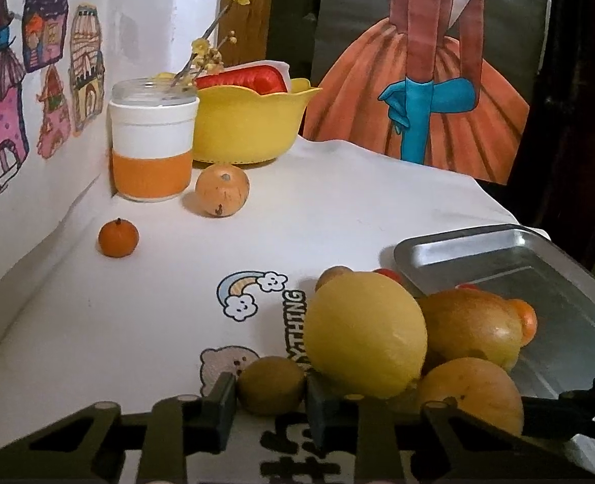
What is the direct line distance between point (471,102) and point (547,382)?
[A] 0.53 m
[B] 0.23 m
[C] 0.35 m
[D] 0.80 m
[D] 0.80 m

Tell me the distance from the camera to point (471,102).
[A] 1.45 m
[B] 0.81 m
[B] 0.81 m

For this image, is point (466,67) less than 1 m away from the camera?
[A] No
[B] Yes
[B] Yes

depth from camera for point (547,382)
[A] 0.19 m
[B] 0.32 m
[C] 0.56 m
[A] 0.19 m

camera to point (91,6) distance pls
[A] 0.66 m
[B] 0.38 m
[C] 0.22 m
[C] 0.22 m

